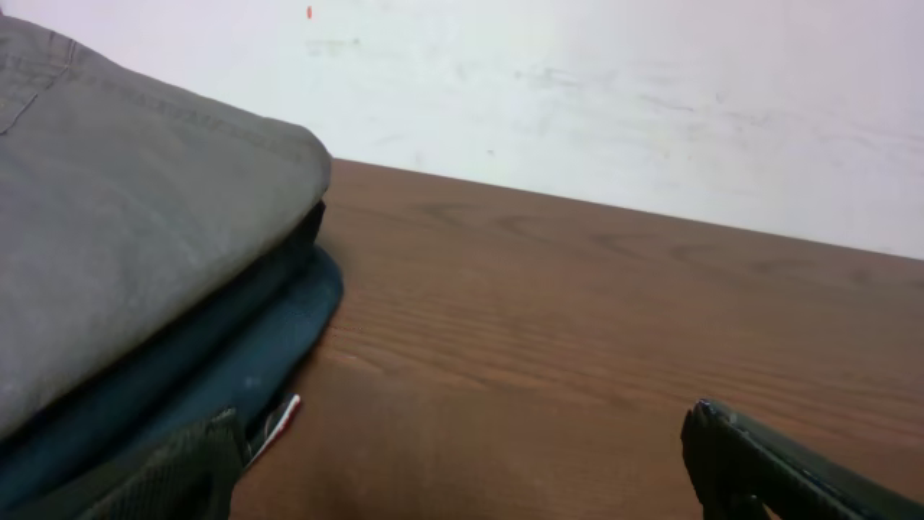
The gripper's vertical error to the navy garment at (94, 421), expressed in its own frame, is 2 inches down.
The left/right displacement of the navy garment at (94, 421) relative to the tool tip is 5 inches left.
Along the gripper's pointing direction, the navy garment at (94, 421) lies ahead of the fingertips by 2 inches.
